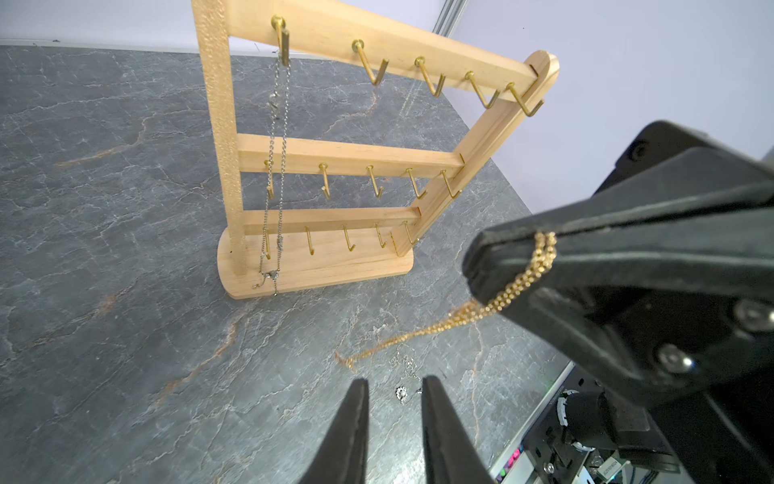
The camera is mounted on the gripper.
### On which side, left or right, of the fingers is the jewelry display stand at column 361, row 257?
Left.

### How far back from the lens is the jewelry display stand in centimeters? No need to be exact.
38 cm.

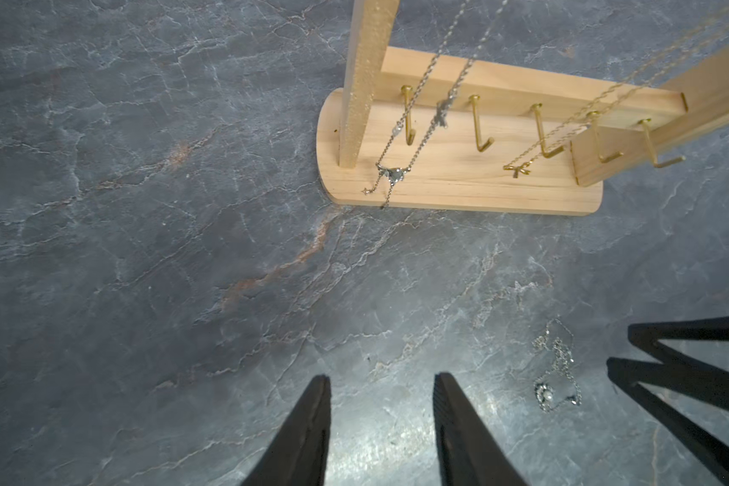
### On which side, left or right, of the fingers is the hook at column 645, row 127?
Right.

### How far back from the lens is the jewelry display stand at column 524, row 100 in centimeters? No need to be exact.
17 cm.

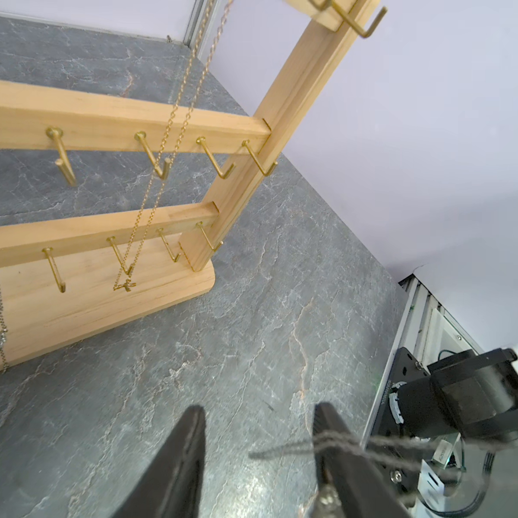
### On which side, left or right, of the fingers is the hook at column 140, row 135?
Left.

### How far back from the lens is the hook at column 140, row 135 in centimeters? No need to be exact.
16 cm.

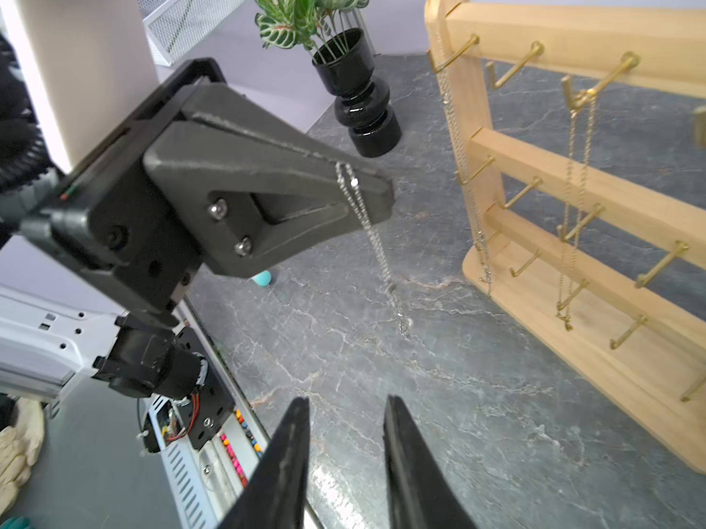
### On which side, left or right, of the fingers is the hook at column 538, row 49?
Right.

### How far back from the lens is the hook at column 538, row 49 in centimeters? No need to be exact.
15 cm.

